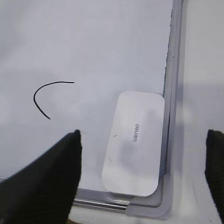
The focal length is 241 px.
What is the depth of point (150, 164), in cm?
26.6
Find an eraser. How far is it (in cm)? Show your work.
Position in the image: (134, 142)
Edges: (108, 140), (161, 146)
Span in the image = √((161 - 108)² + (146 - 140)²) = 53 px
Real span ≈ 6.1 cm
Distance = focal length × real span / span in the image = 241 × 6.1 / 53 = 27.7 cm
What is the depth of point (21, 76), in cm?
37.5
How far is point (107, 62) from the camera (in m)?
0.39
